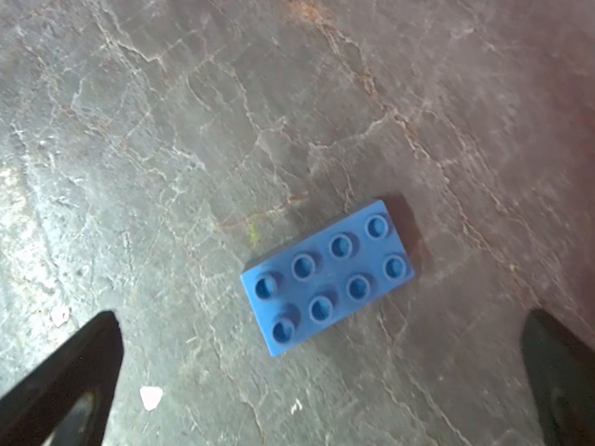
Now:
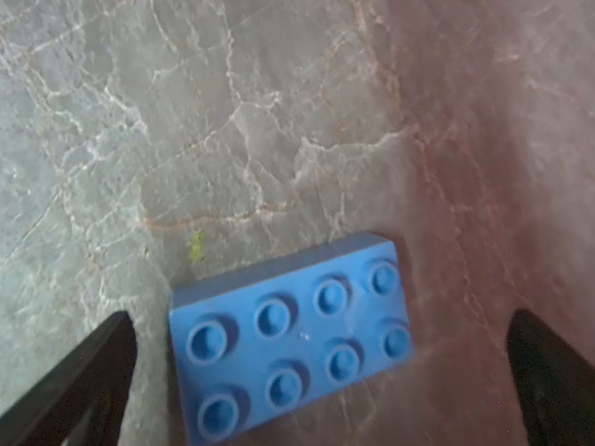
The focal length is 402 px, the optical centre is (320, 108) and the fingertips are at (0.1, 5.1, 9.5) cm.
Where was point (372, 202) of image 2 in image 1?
[371, 176]
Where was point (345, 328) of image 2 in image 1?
[356, 264]
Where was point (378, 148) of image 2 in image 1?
[368, 135]
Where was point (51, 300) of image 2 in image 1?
[174, 284]
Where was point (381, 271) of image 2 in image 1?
[374, 222]
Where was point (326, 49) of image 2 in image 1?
[312, 75]
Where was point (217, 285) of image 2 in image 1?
[268, 255]
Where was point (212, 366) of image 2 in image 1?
[271, 304]
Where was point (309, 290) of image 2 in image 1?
[325, 244]
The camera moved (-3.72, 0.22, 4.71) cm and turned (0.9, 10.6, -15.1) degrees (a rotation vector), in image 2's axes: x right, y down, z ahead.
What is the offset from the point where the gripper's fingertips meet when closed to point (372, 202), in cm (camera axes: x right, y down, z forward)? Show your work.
In image 1: (371, 176)
Lens distortion: small
Corrected for the turn = (371, 176) rotated by (-0.9, -10.6, 15.1) degrees = (277, 183)
Disparity in x = 277 − 372 = -95 px
Pixels from centre = 277 − 320 = -43 px
Depth = (focal length × move right − pixels from centre × move ahead) ÷ disparity = (402 × (-3.72) − (-43) × 4.71) ÷ (-95) = (-1495.44 − (-202.53)) ÷ (-95) = -1292.91 ÷ (-95) = 13.6 cm
Right of the camera ≈ 1.8 cm
Down from the camera ≈ 3.0 cm
Offset = (right, down, depth) − fingertips = (1.8, 3.0, 13.6) − (0.1, 5.1, 9.5) = (1.7, -2.1, 4.1) cm
Would closing now pinch that exact spot? no
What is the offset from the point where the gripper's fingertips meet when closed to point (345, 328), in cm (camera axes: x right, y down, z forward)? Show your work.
In image 1: (356, 264)
Lens distortion: small
Corrected for the turn = (356, 264) rotated by (-0.9, -10.6, 15.1) degrees = (239, 267)
Disparity in x = 239 − 345 = -106 px
Pixels from centre = 239 − 320 = -81 px
Depth = (focal length × move right − pixels from centre × move ahead) ÷ disparity = (402 × (-3.72) − (-81) × 4.71) ÷ (-106) = (-1495.44 − (-381.51)) ÷ (-106) = -1113.93 ÷ (-106) = 10.5 cm
Right of the camera ≈ 0.7 cm
Down from the camera ≈ 5.3 cm
Offset = (right, down, depth) − fingertips = (0.7, 5.3, 10.5) − (0.1, 5.1, 9.5) = (0.6, 0.2, 1.0) cm
Would closing now pinch that exact spot? maybe
